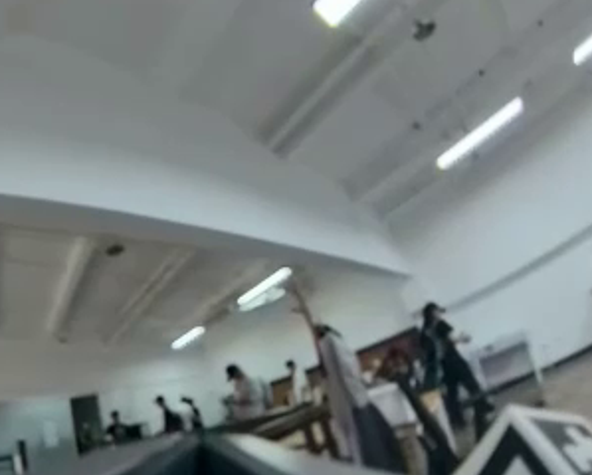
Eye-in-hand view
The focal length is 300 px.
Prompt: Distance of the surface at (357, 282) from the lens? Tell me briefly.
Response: The depth is 17.8 feet.

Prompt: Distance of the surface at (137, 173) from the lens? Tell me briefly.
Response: The depth is 4.9 feet.

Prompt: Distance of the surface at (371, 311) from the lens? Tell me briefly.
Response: The depth is 16.9 feet.

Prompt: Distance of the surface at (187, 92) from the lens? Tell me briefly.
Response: The depth is 8.0 feet.

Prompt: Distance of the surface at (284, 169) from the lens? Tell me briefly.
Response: The depth is 10.3 feet.

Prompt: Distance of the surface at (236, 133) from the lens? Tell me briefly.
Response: The depth is 9.2 feet.

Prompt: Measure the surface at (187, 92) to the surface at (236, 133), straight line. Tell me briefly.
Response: They're about 2.0 feet apart.

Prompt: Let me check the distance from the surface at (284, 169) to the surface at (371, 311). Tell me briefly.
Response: Roughly 10.3 feet in a straight line.

